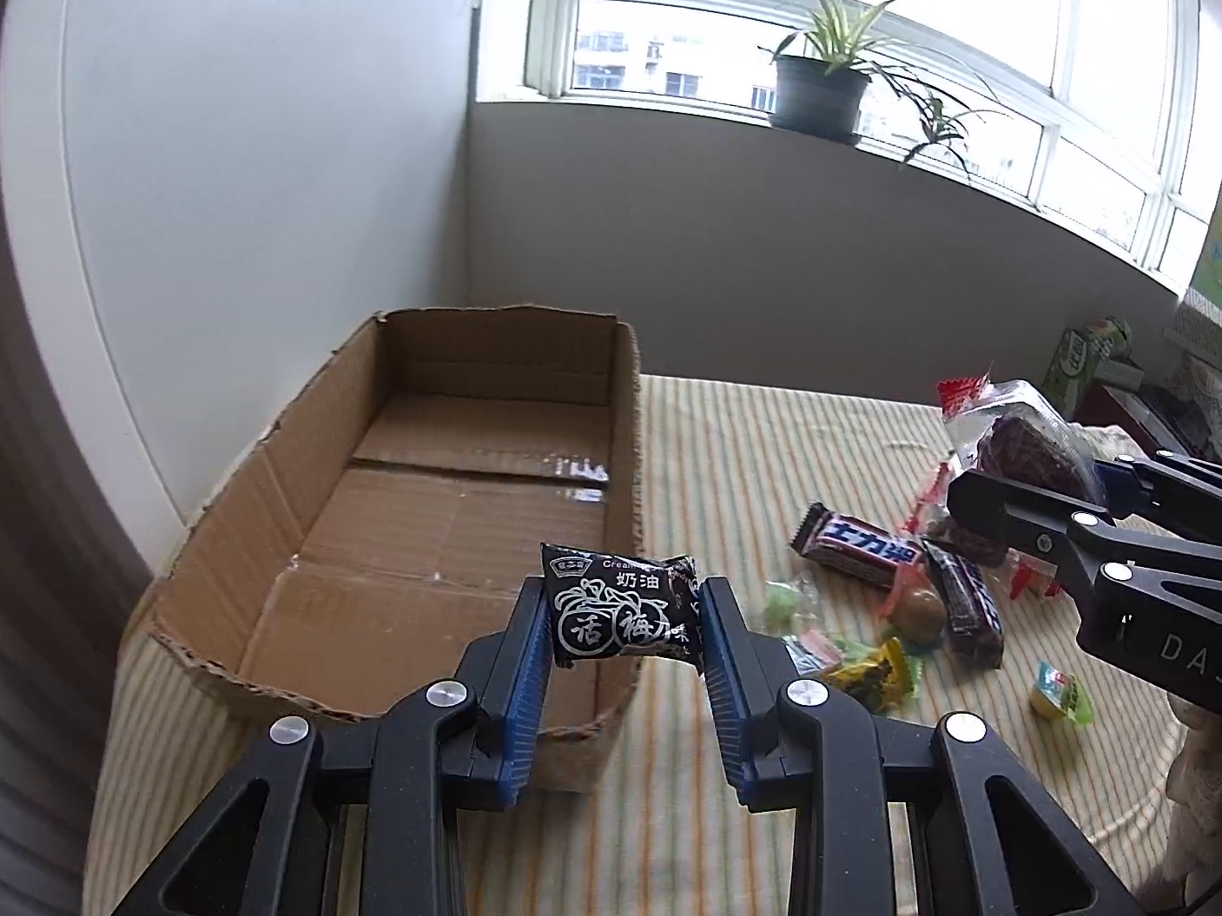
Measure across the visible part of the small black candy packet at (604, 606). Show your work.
Real size ~ 3.1 cm
Endpoints: (549, 605), (696, 608)
Apparent size = sqrt((696 - 549)**2 + (608 - 605)**2) = 147 px
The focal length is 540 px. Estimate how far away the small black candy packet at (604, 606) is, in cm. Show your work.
Distance = focal length * real size / apparent size = 540 * 3.1 / 147 = 11.4 cm
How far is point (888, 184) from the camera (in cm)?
65.3
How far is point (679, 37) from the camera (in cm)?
110.2
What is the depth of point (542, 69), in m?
1.090
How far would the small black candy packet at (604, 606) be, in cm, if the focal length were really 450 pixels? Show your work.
Distance = focal length * real size / apparent size = 450 * 3.1 / 147 = 9.5 cm
